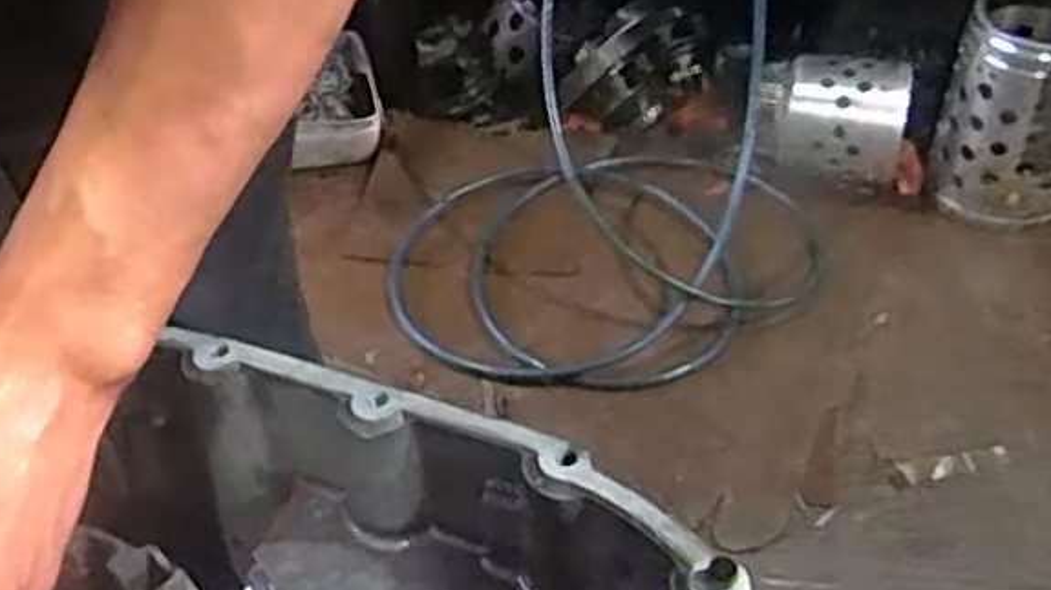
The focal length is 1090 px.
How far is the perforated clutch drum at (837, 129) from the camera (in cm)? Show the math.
Edge pixels: (763, 120), (908, 120)
True size ≈ 19.5 cm
Apparent size = 908 - 763 = 145 px
Depth = focal length * true size / apparent size = 1090 * 19.5 / 145 = 146.6 cm
